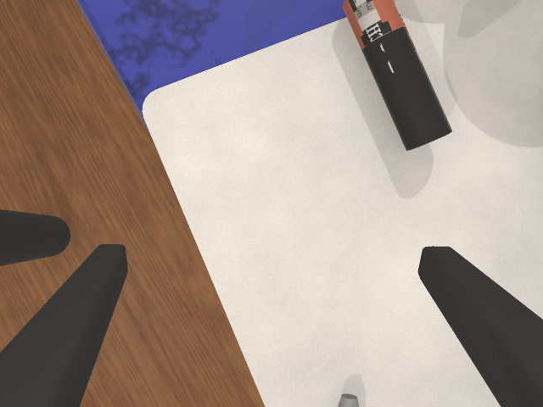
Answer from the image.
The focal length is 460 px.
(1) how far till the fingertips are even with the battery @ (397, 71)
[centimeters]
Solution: 8.8
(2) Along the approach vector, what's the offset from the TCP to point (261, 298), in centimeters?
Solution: 5.7
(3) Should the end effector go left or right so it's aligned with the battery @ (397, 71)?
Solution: right
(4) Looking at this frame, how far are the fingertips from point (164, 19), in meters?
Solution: 0.122
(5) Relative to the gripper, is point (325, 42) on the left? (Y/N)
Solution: N
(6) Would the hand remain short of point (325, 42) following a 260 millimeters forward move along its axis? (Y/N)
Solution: N
